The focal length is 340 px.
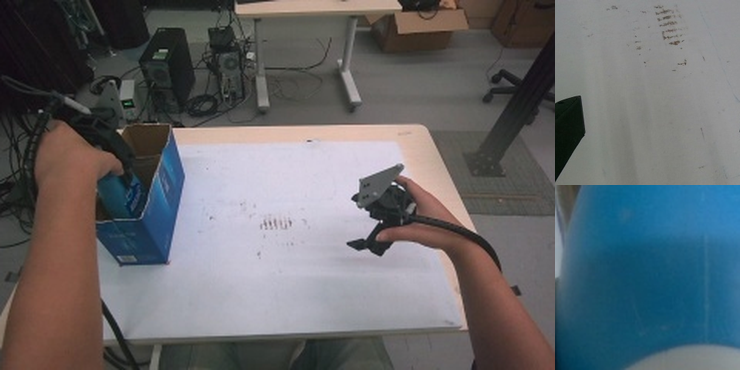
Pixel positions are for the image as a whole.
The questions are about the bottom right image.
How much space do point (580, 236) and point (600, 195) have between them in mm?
10

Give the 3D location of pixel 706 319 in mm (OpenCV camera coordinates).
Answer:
(12, 8, 66)

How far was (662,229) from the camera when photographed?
0.069m

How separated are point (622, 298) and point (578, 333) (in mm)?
13

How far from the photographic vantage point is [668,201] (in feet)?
0.229

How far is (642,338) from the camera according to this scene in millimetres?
67

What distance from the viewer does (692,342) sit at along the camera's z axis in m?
0.065

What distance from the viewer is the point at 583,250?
75mm

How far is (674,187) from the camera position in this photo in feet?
0.232

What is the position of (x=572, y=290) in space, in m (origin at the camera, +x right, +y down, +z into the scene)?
(-0.017, 0.003, 0.075)

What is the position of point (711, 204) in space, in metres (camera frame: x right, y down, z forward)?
(0.013, -0.015, 0.069)

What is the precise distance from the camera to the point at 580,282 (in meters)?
0.074

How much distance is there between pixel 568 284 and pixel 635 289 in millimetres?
18

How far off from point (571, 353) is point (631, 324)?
0.056ft

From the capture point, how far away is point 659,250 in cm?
6.8

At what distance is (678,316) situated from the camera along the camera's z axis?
0.217 feet
